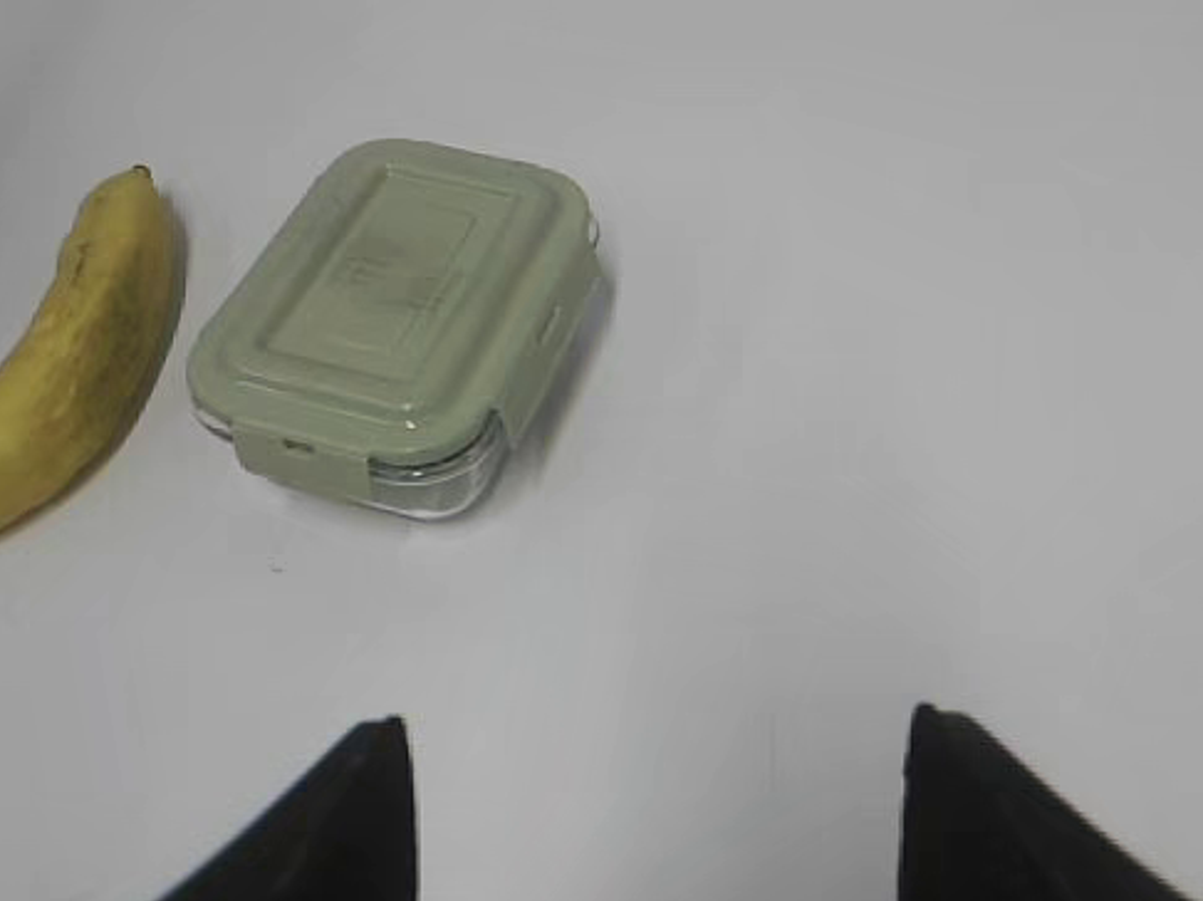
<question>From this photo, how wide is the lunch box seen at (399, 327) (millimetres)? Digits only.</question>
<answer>111</answer>
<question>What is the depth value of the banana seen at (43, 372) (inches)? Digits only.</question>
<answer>16.1</answer>
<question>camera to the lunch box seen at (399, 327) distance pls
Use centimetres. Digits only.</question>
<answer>39.2</answer>
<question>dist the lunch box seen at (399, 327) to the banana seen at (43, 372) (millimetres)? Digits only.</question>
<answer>125</answer>
